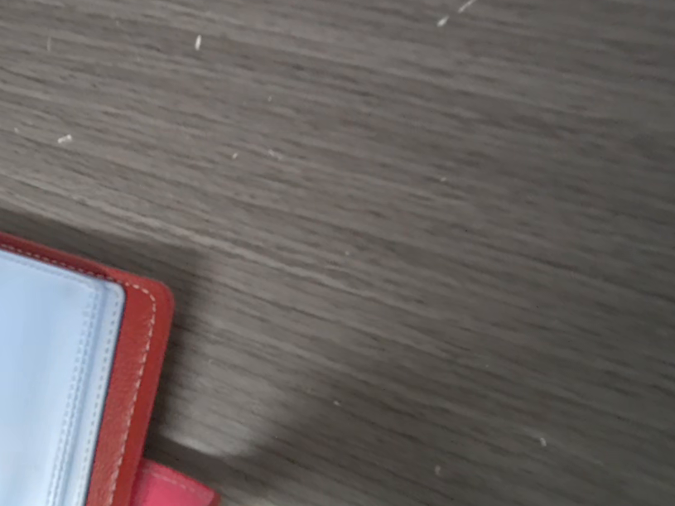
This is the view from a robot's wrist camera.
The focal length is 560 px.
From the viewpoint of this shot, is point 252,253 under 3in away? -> no
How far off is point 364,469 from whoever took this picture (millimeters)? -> 127mm
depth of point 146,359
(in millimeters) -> 113mm
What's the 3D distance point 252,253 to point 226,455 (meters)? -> 0.046m
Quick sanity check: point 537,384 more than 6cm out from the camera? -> yes
